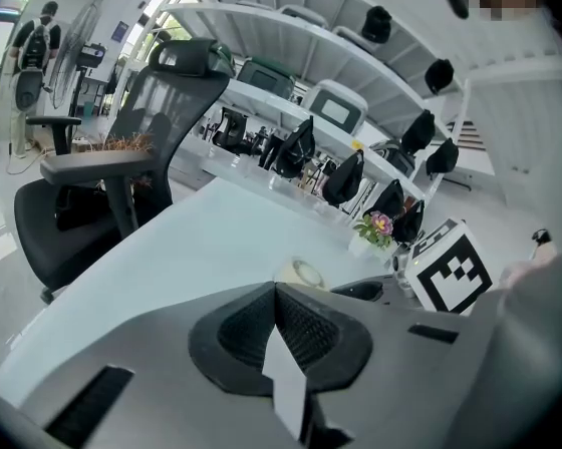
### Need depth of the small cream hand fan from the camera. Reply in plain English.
I can't tell, because I don't see any small cream hand fan.

### How far into the scene is the fan, counting from the camera? Reply in plain English.
It's about 192 millimetres away.

